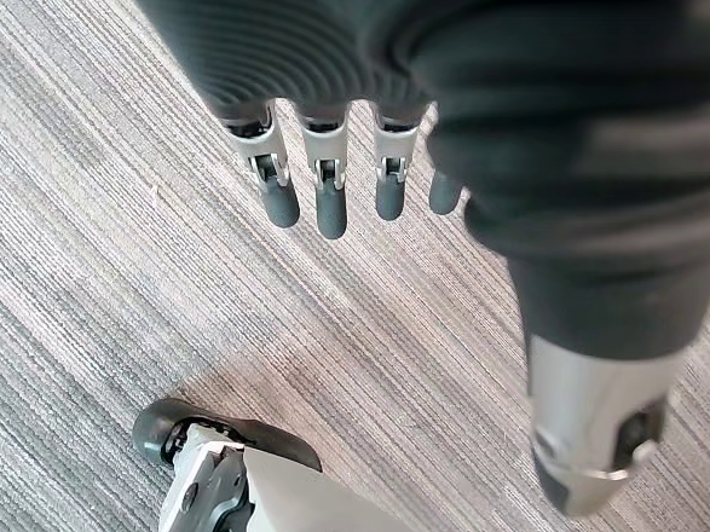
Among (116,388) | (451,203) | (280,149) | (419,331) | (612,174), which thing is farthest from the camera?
(419,331)

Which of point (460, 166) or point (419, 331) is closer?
point (460, 166)

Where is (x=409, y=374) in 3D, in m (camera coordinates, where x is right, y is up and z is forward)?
(0.067, -0.135, 0.450)

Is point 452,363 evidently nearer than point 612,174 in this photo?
No

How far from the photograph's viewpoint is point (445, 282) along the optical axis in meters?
0.501

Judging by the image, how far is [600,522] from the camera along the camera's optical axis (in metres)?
0.474

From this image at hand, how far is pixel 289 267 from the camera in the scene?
0.442 meters

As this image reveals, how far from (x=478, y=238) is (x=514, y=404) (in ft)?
1.617

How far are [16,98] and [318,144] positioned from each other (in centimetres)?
46.9

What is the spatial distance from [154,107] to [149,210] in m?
0.130

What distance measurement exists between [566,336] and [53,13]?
24.36 inches

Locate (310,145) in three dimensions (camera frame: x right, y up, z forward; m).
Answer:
(-0.016, 0.043, 0.131)

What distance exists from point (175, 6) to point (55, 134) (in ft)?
1.515

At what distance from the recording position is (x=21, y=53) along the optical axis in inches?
16.21

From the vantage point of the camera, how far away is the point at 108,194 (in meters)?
0.405

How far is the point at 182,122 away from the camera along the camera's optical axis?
0.446 m

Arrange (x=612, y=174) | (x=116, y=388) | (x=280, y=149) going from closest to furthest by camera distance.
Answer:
(x=612, y=174) < (x=280, y=149) < (x=116, y=388)

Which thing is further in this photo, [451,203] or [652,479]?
[652,479]

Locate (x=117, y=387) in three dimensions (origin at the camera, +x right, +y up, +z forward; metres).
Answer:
(-0.244, -0.125, 0.371)

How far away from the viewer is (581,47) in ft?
0.157

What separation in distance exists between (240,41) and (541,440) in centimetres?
9.8

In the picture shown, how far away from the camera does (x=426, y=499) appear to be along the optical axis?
418 mm

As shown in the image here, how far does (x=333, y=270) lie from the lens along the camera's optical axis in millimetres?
458
